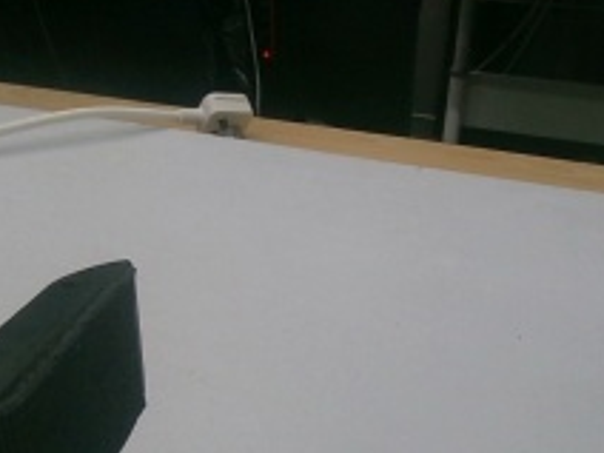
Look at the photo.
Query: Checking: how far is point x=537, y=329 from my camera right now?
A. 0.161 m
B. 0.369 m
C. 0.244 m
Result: C
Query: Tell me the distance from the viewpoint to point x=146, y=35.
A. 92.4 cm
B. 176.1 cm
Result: B
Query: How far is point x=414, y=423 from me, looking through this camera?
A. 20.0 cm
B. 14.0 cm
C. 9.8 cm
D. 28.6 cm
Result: A
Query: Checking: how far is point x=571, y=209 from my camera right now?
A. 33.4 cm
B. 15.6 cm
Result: A
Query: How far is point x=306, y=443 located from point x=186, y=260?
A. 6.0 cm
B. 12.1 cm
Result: B
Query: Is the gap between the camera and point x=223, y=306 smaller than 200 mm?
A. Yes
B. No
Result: B
